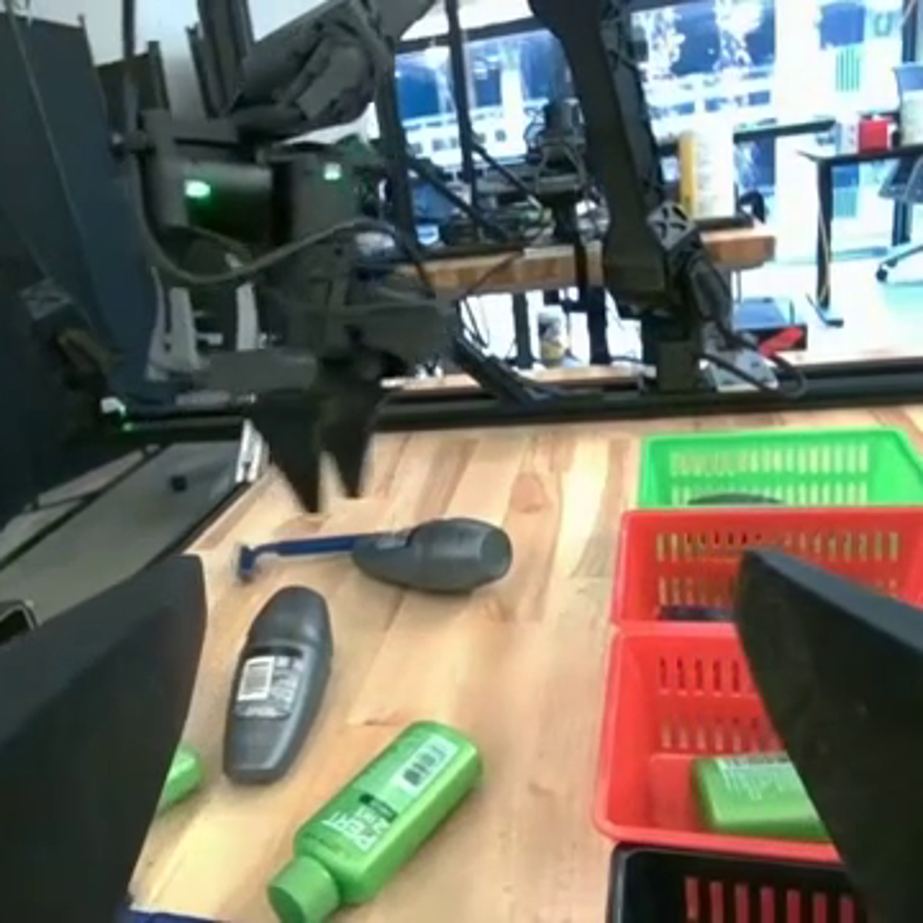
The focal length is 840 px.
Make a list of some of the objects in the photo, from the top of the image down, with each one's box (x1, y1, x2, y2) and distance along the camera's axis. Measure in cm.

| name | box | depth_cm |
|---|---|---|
| dark gray bottle | [351, 518, 513, 592] | 49.0 |
| dark gray bottle | [223, 587, 333, 785] | 39.9 |
| red plastic basket | [595, 626, 838, 864] | 34.6 |
| green bottle | [269, 723, 482, 923] | 31.1 |

